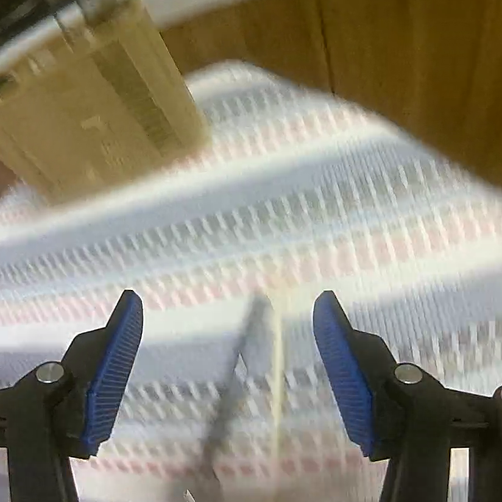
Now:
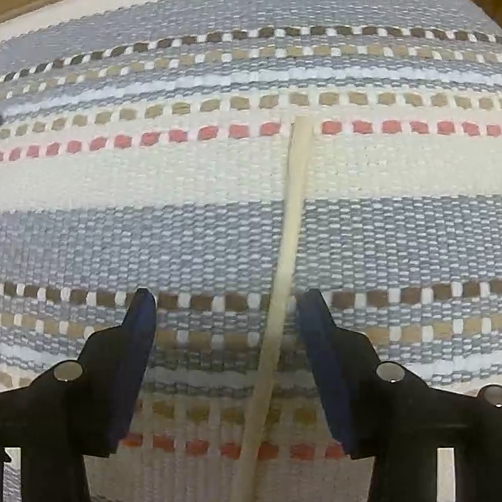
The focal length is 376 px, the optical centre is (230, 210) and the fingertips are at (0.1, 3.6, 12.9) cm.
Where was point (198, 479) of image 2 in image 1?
[237, 492]
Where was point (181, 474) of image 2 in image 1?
[226, 489]
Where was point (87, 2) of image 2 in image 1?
[137, 191]
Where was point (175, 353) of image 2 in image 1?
[209, 415]
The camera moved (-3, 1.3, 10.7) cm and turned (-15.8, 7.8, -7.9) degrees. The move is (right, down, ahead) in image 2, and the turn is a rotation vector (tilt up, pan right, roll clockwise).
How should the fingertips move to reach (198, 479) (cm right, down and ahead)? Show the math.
In image 1: (237, 492)
Lens distortion: too large to triangulate
Depth ≈ 11.6 cm
Right of the camera ≈ -1.2 cm
Down from the camera ≈ 10.3 cm
Offset = (right, down, depth) - fingertips = (-1.2, 10.3, 11.6) - (0.1, 3.6, 12.9) = (-1.3, 6.7, -1.3) cm
Between the fingers? no
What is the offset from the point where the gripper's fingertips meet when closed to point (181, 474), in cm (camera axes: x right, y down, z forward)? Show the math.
In image 1: (226, 489)
Lens distortion: too large to triangulate
Depth ≈ 11.7 cm
Right of the camera ≈ -1.9 cm
Down from the camera ≈ 10.2 cm
Offset = (right, down, depth) - fingertips = (-1.9, 10.2, 11.7) - (0.1, 3.6, 12.9) = (-2.0, 6.6, -1.2) cm
Between the fingers? no
